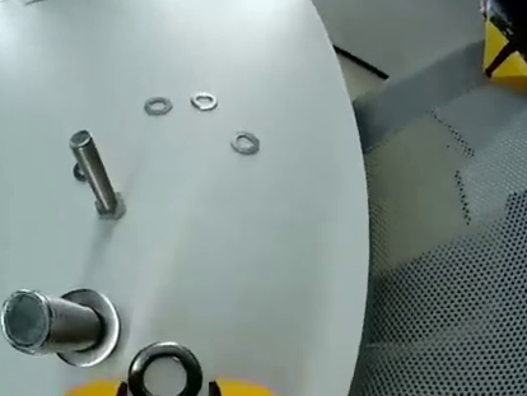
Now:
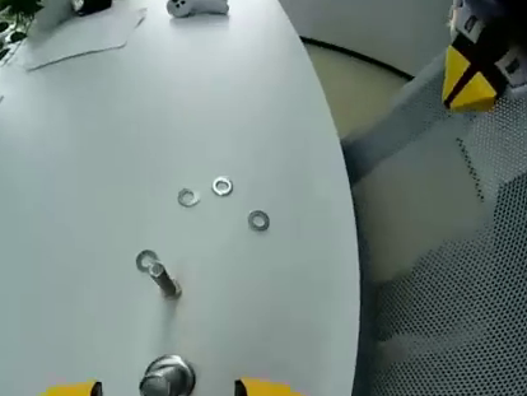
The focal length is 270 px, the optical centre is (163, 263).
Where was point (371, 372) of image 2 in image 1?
[370, 367]
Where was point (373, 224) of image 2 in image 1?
[382, 189]
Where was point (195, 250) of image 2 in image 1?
[156, 162]
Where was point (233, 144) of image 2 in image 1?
[226, 69]
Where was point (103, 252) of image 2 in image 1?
[42, 157]
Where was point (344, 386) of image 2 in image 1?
[338, 380]
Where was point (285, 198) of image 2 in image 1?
[282, 128]
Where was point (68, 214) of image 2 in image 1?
[17, 118]
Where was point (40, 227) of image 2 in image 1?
out of view
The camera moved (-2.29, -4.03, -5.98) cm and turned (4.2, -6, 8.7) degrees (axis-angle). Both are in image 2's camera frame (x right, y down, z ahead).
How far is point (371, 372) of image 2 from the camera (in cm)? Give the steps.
Match in image 1: (370, 367)
Lens distortion: too large to triangulate
Depth ≈ 16.9 cm
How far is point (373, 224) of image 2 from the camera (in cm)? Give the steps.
Match in image 1: (382, 189)
Lens distortion: too large to triangulate
Depth ≈ 21.2 cm
